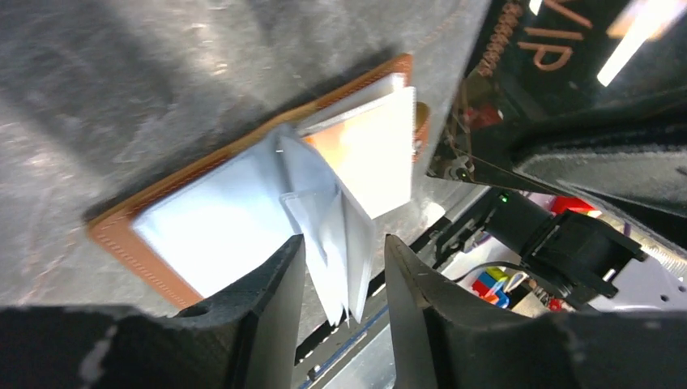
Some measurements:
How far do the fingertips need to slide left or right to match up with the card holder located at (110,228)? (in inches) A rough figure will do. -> Left by 3 inches.
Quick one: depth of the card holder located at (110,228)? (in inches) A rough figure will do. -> Roughly 5 inches.
